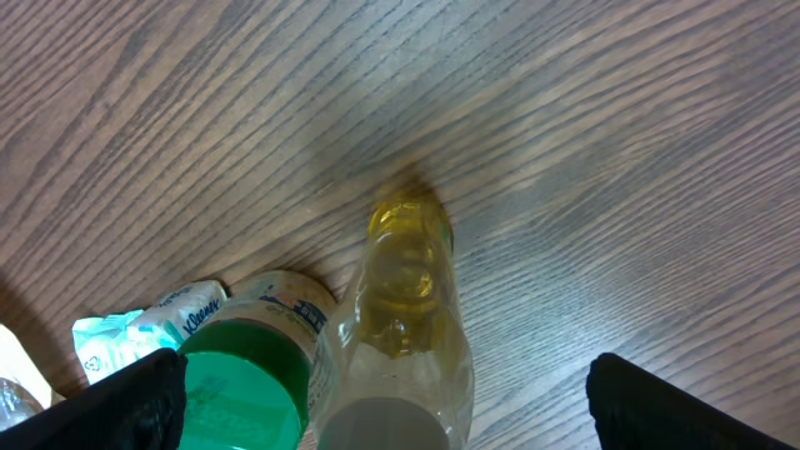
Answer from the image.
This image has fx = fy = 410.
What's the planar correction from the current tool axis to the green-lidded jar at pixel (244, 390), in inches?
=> 2.4 to the left, 2.2 down
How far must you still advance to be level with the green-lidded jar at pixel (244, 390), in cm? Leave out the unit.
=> 4.7
